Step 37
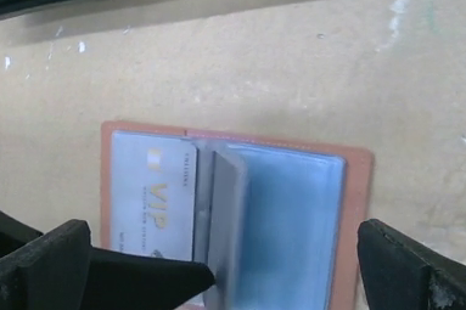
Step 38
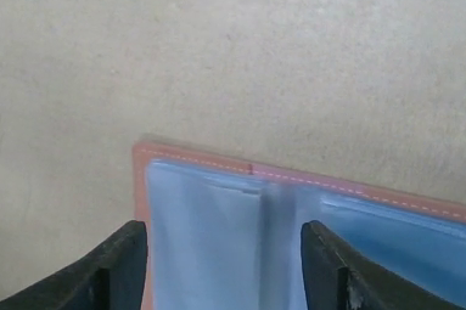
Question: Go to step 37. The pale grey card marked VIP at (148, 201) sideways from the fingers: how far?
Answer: For the pale grey card marked VIP at (148, 201): 4.3 centimeters left.

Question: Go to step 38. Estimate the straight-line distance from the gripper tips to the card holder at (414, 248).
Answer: The card holder at (414, 248) is 6.1 centimeters away.

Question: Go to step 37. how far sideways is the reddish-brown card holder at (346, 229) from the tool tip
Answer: About 5.7 centimeters right, I think.

